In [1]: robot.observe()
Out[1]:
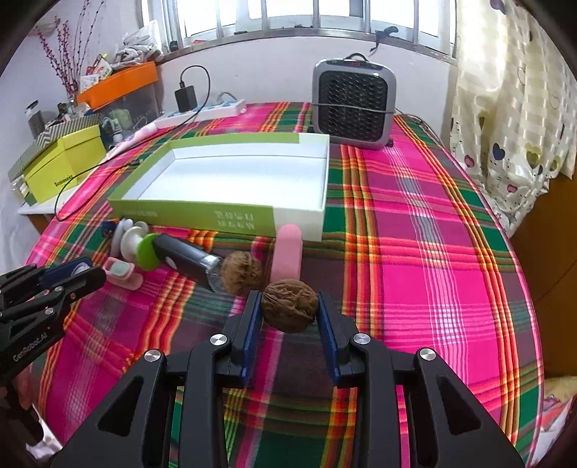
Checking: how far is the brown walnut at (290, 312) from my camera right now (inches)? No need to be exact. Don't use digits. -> four inches
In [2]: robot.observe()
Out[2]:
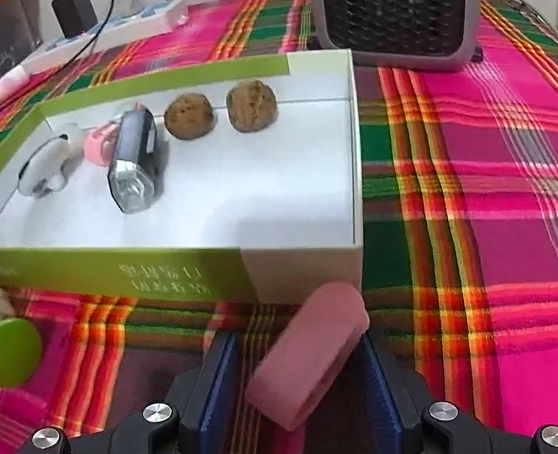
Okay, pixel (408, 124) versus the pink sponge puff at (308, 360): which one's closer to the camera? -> the pink sponge puff at (308, 360)
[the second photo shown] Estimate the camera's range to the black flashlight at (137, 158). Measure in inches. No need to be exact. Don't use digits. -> seven inches
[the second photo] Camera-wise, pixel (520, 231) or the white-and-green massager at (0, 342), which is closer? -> the white-and-green massager at (0, 342)
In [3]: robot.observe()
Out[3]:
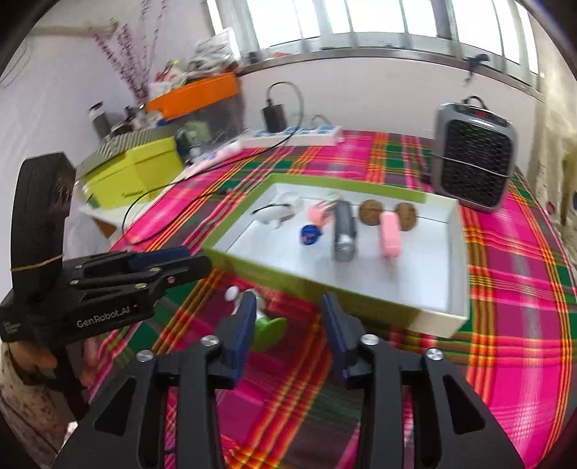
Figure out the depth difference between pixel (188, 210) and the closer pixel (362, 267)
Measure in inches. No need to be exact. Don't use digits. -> six inches
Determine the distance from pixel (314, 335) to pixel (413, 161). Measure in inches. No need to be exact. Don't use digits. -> thirteen inches
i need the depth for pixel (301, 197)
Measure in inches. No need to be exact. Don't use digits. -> twelve inches
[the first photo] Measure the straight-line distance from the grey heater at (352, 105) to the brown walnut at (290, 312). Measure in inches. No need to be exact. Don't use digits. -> eleven inches
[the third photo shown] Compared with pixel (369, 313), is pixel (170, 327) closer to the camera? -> no
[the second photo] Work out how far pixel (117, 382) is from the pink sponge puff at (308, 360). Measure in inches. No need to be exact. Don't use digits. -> three inches
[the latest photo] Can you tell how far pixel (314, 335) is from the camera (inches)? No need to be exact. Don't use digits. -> six inches
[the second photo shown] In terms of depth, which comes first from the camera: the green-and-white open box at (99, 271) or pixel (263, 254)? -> pixel (263, 254)
